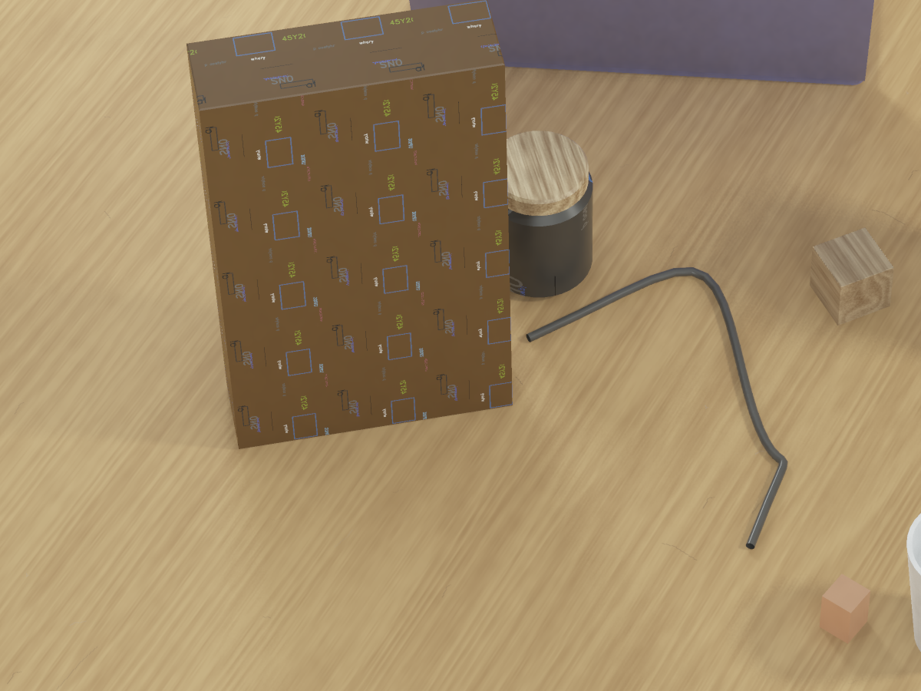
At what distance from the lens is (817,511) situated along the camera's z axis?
2.239m

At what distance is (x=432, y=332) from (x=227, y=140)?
22.8cm

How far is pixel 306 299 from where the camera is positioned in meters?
2.184

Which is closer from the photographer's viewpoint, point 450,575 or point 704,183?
point 450,575

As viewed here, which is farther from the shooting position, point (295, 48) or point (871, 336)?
point (871, 336)

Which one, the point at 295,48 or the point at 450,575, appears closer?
the point at 295,48

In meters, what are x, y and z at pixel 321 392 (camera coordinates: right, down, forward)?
(-0.087, 0.030, 2.254)

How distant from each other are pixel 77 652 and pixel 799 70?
2.164 ft

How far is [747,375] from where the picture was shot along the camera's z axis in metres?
2.304

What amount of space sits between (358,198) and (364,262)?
58 mm

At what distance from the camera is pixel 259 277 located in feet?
7.090

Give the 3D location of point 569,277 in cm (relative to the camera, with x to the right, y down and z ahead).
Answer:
(7.2, -4.4, 234.4)

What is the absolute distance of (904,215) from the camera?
239.7 cm

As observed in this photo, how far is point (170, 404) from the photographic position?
90.86 inches

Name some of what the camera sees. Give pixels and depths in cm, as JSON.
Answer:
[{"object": "box", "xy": [358, 219], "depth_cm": 213.8}]

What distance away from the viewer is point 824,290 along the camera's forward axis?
2336mm

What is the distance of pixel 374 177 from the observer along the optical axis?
2.113 m

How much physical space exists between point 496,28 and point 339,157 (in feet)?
1.225
